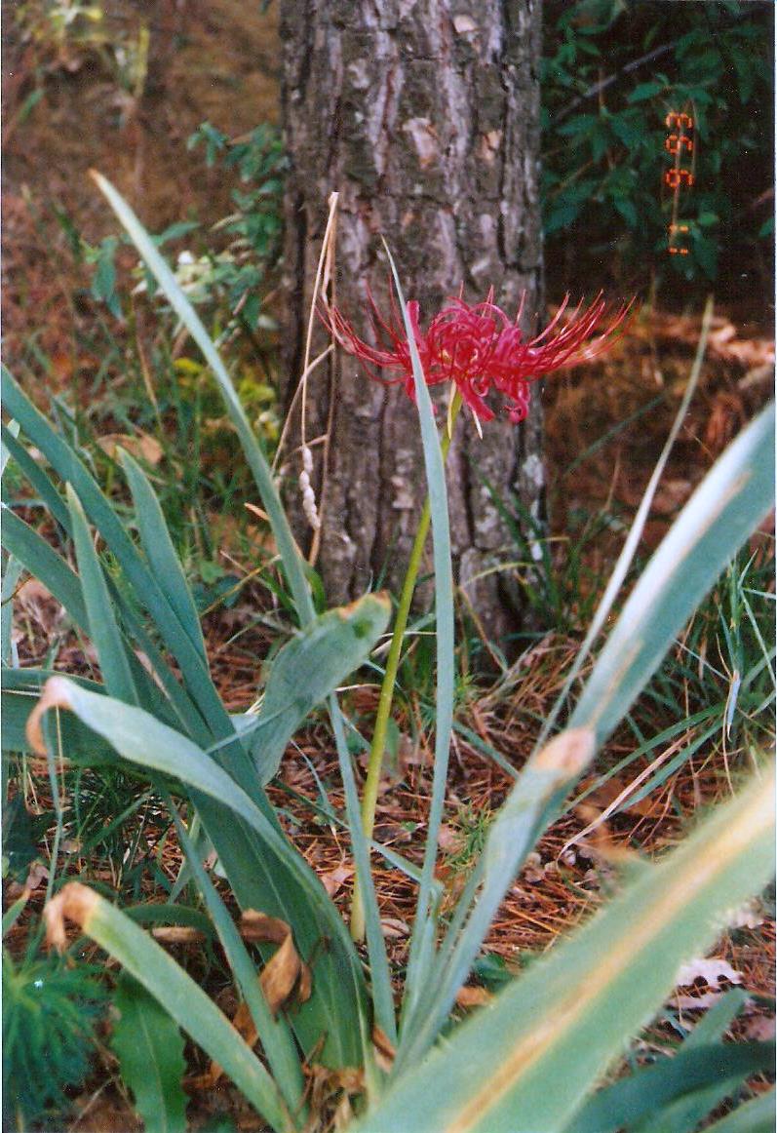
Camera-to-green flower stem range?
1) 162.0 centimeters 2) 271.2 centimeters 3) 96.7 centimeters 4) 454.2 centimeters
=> 3
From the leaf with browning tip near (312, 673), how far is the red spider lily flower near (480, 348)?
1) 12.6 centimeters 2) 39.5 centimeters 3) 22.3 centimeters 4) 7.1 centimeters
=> 3
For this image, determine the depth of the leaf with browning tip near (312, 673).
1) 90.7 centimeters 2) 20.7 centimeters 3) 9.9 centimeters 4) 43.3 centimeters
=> 1
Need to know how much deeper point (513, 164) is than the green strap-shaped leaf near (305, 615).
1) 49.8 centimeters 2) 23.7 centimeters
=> 1
